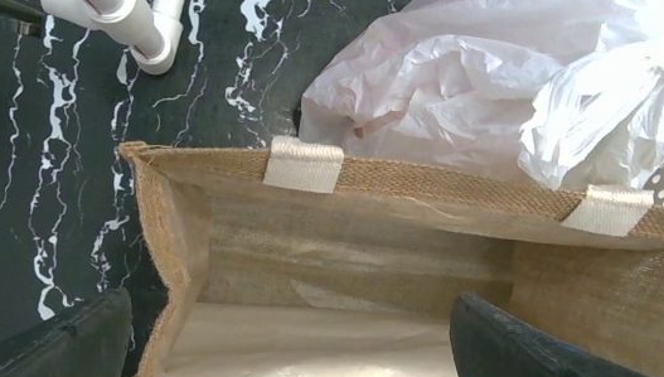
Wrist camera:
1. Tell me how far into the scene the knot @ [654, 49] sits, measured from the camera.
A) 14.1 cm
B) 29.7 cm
B)
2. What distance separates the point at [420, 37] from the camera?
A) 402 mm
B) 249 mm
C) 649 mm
A)
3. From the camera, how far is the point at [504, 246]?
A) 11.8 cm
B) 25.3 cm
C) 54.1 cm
C)
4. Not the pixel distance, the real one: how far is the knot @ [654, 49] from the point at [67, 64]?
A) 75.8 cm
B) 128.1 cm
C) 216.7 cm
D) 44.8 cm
D)
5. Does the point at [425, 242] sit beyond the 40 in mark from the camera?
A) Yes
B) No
B)
